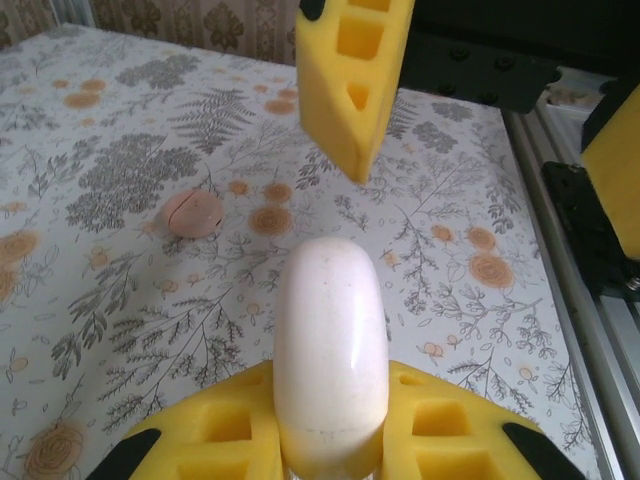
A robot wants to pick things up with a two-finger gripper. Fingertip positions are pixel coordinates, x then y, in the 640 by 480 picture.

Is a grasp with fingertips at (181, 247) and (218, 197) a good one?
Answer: Yes

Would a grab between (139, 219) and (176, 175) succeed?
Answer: No

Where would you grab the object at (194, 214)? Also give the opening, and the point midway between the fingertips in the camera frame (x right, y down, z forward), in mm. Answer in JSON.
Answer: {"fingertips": [[152, 224], [235, 213]], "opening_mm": 70, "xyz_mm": [-113, -19, 341]}

